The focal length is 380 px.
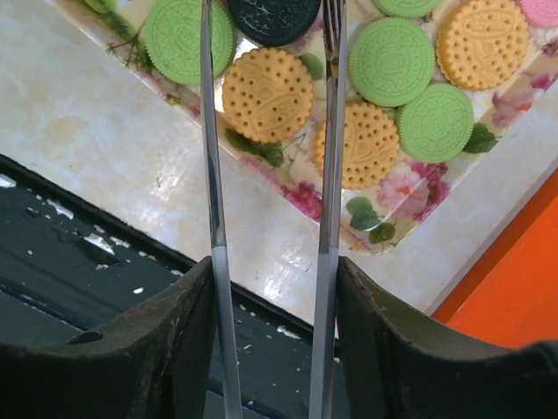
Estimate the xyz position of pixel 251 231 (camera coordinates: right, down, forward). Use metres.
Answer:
(-0.016, 0.014, 0.229)

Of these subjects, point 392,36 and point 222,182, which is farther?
point 222,182

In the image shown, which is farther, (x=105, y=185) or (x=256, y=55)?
(x=105, y=185)

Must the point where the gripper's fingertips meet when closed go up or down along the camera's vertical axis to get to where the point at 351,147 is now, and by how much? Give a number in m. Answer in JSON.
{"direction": "up", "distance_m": 0.055}

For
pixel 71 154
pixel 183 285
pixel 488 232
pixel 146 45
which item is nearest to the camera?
pixel 183 285

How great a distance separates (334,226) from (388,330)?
0.066 meters

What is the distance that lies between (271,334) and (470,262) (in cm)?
14.0

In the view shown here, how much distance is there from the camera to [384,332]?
78 mm

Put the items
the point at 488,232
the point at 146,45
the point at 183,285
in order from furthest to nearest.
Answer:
the point at 488,232 > the point at 146,45 > the point at 183,285

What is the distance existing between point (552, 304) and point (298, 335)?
0.180 metres

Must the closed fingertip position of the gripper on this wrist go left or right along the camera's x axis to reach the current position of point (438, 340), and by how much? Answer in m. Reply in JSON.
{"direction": "right", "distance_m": 0.031}

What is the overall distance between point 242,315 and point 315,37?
0.169 metres

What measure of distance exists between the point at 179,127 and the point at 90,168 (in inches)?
2.17

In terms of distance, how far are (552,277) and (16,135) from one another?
343 millimetres

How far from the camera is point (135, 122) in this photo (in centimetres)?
20.8

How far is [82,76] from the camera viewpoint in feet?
0.655

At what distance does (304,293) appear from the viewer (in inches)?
9.56

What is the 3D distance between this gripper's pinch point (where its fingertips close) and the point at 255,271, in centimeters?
9.0

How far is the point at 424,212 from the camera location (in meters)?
0.216

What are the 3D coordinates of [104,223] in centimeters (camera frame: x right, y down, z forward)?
(-10.2, 0.8, 22.1)

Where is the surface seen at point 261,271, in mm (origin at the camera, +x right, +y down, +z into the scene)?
(-10, 39, 236)

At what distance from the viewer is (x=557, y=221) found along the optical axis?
239mm

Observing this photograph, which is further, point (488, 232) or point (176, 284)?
point (488, 232)

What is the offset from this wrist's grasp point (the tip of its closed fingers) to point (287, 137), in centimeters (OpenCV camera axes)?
(0.5, -6.0, 5.3)

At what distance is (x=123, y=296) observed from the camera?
231 millimetres

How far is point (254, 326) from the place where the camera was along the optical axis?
9.58 inches

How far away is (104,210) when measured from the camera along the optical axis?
0.220 meters
